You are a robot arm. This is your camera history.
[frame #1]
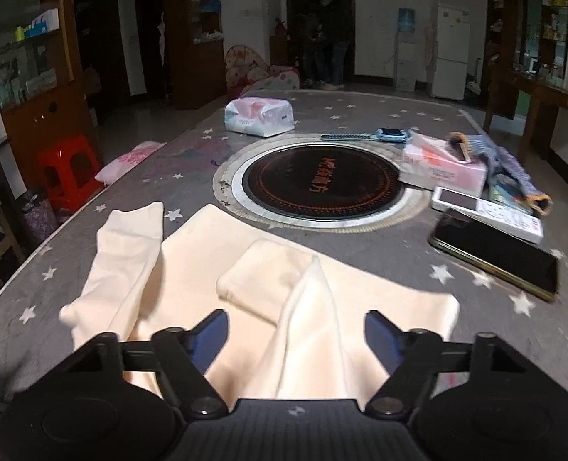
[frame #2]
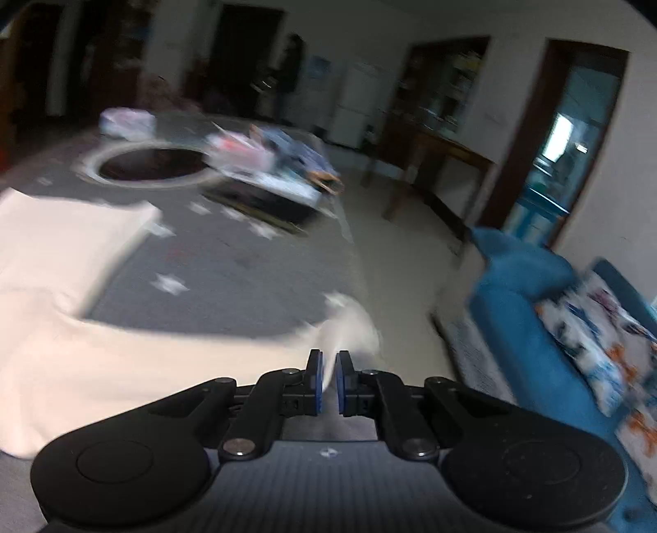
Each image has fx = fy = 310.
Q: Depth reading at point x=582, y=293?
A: 104.9 centimeters
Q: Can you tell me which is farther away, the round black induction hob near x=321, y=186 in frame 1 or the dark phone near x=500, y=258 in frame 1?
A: the round black induction hob
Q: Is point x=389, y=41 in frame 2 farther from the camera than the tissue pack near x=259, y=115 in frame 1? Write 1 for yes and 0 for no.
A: 1
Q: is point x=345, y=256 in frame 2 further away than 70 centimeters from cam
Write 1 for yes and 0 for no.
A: 0
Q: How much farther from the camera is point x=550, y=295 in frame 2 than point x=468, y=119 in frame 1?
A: 45.4 centimeters
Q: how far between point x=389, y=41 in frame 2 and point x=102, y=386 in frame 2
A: 519.3 centimeters
